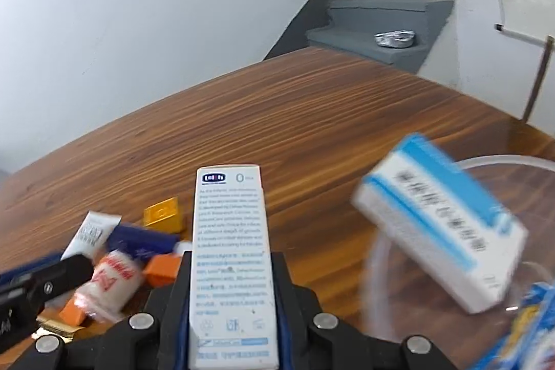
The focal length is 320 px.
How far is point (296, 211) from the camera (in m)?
0.274
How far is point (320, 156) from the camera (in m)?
0.334
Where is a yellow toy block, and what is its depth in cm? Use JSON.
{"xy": [165, 216], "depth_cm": 29.7}
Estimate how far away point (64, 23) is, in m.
1.521
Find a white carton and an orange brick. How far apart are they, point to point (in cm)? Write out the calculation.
White carton: at (233, 323), depth ≈ 8.0 cm
Orange brick: at (162, 269), depth ≈ 22.0 cm
Offset in the image plane ≈ 5.7 cm
Depth offset = 22.0 - 8.0 = 14.0 cm
Straight-line distance = √(offset in the image plane² + depth offset²) = √(5.7² + 14.0²) = 15.1 cm
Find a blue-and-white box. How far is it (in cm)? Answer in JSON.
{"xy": [432, 210], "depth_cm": 15.1}
